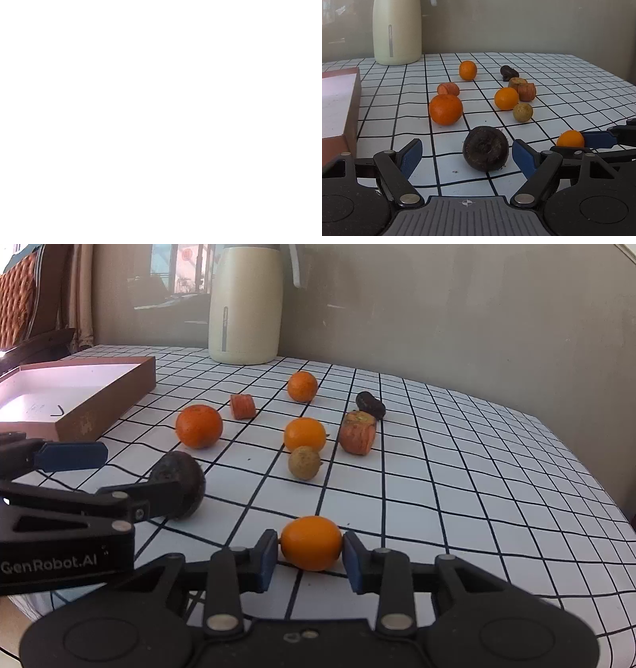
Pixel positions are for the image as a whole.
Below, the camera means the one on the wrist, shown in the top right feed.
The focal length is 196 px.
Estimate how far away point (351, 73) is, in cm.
30.4
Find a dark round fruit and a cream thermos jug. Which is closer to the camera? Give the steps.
Dark round fruit: pixel (484, 151), depth ≈ 17.2 cm
Cream thermos jug: pixel (397, 16), depth ≈ 42.0 cm
Compare the depths: 17.2 < 42.0
Closer: dark round fruit
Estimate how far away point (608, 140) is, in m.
0.157
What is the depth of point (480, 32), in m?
0.620
